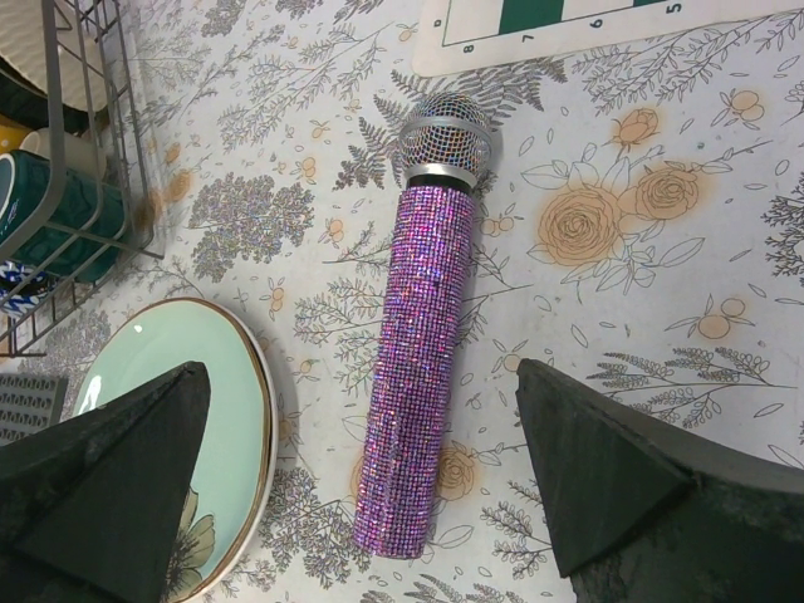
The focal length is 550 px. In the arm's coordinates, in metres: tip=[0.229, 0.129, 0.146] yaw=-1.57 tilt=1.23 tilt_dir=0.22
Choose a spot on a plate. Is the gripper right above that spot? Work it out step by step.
Plate: at (184, 329)
Going straight down, the gripper lands at: (521, 415)
Gap right in the image ≈ -0.232 m
Gap up in the image ≈ 0.073 m
Image right, in the arm's axes = (cos(yaw), sin(yaw)) = (cos(-1.57), sin(-1.57)) = (0.001, -1.000)
Image up, in the arm's axes = (-sin(yaw), cos(yaw)) = (1.000, 0.001)
Move = gap right × image right + gap up × image up = -0.232 × (0.001, -1.000) + 0.073 × (1.000, 0.001) = (0.073, 0.232) m
Goal = tip + move = (0.229, 0.129) + (0.073, 0.232) = (0.302, 0.361) m
Length of the move = √(0.073² + 0.232²) = 0.243 m
Lined up (within 0.02 m)? 0.243 ≥ 0.02, so no
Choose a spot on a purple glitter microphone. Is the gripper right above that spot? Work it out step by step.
Purple glitter microphone: at (446, 138)
Going straight down, the gripper lands at: (521, 415)
Gap right in the image ≈ -0.012 m
Gap up in the image ≈ 0.135 m
Image right, in the arm's axes = (cos(yaw), sin(yaw)) = (cos(-1.57), sin(-1.57)) = (0.001, -1.000)
Image up, in the arm's axes = (-sin(yaw), cos(yaw)) = (1.000, 0.001)
Move = gap right × image right + gap up × image up = -0.012 × (0.001, -1.000) + 0.135 × (1.000, 0.001) = (0.135, 0.012) m
Goal = tip + move = (0.229, 0.129) + (0.135, 0.012) = (0.364, 0.141) m
Length of the move = √(0.135² + 0.012²) = 0.136 m
Lined up (within 0.02 m)? 0.136 ≥ 0.02, so no
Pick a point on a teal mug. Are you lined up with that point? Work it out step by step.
Teal mug: at (13, 185)
Going straight down, the gripper lands at: (521, 415)
Gap right in the image ≈ -0.312 m
Gap up in the image ≈ 0.169 m
Image right, in the arm's axes = (cos(yaw), sin(yaw)) = (cos(-1.57), sin(-1.57)) = (0.001, -1.000)
Image up, in the arm's axes = (-sin(yaw), cos(yaw)) = (1.000, 0.001)
Move = gap right × image right + gap up × image up = -0.312 × (0.001, -1.000) + 0.169 × (1.000, 0.001) = (0.169, 0.312) m
Goal = tip + move = (0.229, 0.129) + (0.169, 0.312) = (0.398, 0.441) m
Length of the move = √(0.169² + 0.312²) = 0.355 m
Lined up (within 0.02 m)? 0.355 ≥ 0.02, so no
